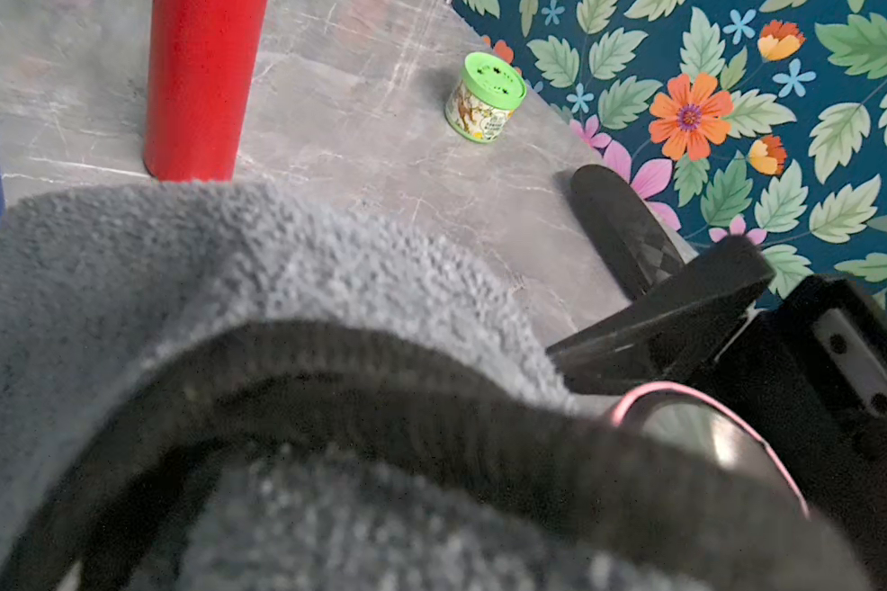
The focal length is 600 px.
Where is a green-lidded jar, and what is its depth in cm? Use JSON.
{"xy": [486, 100], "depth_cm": 58.1}
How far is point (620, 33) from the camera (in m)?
0.691
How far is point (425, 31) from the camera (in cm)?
71.3
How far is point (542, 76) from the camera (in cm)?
77.3
